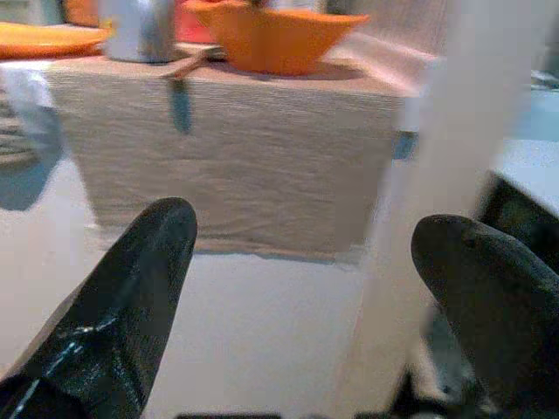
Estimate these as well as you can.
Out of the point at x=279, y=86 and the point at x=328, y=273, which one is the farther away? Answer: the point at x=328, y=273
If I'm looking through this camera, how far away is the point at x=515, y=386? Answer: roughly 6.6 centimetres
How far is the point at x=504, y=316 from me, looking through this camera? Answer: roughly 6.8 centimetres
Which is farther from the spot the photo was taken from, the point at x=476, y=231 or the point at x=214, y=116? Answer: the point at x=214, y=116
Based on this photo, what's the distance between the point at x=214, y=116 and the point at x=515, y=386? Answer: roughly 31.5 centimetres
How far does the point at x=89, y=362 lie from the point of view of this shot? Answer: roughly 5.4 centimetres
